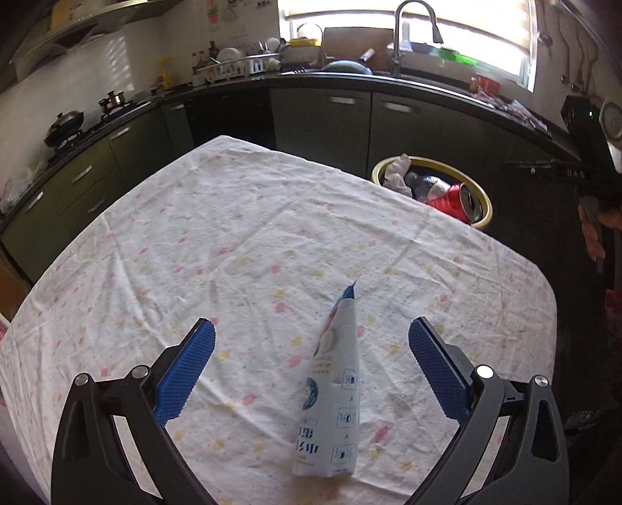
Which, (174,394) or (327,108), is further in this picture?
(327,108)

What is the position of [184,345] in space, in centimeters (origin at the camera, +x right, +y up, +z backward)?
(-5.1, -3.6, -8.3)

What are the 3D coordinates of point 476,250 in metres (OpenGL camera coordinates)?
(0.177, 0.006, -0.208)

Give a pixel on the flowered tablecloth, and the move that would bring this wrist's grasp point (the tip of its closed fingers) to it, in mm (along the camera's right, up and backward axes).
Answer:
(233, 241), offset (-75, 50, -100)

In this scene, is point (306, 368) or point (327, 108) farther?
point (327, 108)

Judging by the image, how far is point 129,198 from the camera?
0.277 meters

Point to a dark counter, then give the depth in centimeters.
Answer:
(349, 79), 60.8 centimeters

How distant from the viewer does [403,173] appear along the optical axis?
1.382 ft

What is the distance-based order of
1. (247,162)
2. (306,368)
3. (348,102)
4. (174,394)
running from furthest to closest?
(348,102) → (247,162) → (306,368) → (174,394)

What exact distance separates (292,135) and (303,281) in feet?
2.794

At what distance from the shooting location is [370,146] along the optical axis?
0.756 metres

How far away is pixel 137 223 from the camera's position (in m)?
0.265

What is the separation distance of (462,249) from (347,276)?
0.129 metres

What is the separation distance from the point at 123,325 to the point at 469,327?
11.89 inches

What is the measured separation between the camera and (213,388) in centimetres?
13.7

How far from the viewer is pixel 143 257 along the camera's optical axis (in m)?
0.224

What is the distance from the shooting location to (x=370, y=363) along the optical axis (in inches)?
5.77

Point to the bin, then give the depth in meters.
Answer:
(481, 198), 0.360 meters

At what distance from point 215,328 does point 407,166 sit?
0.453 metres

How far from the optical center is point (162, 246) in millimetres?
234
